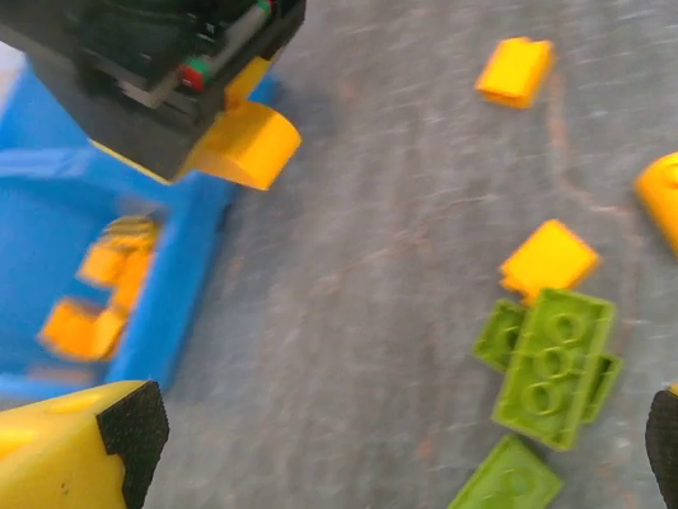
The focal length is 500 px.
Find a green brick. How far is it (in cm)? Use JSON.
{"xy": [496, 342], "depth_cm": 25.3}
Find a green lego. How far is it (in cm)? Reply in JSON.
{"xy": [566, 327], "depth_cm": 22.0}
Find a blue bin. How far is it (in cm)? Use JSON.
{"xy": [64, 215], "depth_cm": 49.4}
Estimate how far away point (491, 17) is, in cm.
35.8
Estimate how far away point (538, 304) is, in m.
0.226
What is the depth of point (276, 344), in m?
0.348
